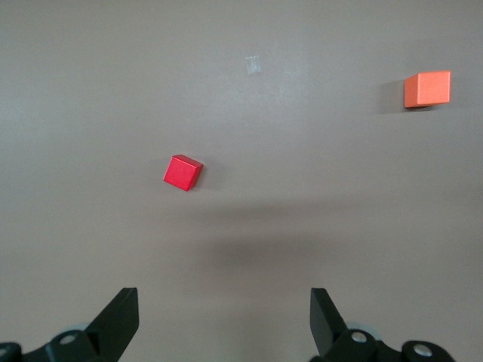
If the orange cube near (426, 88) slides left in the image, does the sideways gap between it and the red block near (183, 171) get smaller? Yes
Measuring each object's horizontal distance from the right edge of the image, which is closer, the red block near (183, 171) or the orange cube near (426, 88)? The orange cube
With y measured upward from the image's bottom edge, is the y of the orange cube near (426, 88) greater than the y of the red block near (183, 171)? Yes
